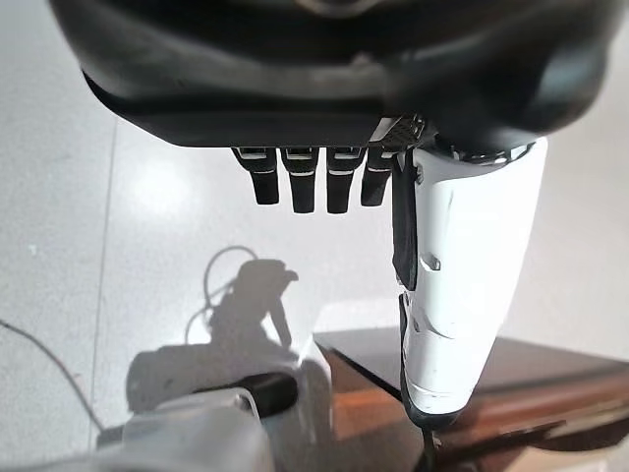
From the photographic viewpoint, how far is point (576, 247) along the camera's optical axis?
0.797m

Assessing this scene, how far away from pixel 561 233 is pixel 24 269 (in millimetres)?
1100

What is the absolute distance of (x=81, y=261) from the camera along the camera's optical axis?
0.515 meters

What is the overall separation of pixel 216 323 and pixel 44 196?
0.354m

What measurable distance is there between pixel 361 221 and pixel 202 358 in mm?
390

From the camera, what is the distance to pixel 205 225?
23.01 inches

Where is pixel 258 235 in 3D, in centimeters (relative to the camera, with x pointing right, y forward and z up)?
(-12.2, 60.7, -0.8)

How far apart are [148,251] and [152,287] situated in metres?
0.063

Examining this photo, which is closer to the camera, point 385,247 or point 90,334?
point 90,334

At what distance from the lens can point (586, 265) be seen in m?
0.791

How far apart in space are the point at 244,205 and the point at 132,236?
19.7cm

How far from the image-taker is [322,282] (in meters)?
0.614

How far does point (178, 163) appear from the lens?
0.605m

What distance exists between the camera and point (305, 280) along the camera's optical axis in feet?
1.988

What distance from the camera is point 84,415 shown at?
0.458 metres

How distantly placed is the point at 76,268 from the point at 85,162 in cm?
19.0

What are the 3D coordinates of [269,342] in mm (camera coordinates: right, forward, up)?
(-93, 556, -194)

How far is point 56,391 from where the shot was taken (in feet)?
1.501

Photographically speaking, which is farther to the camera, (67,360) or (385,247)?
(385,247)

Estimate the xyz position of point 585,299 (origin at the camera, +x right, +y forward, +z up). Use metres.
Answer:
(0.632, 0.768, -0.164)
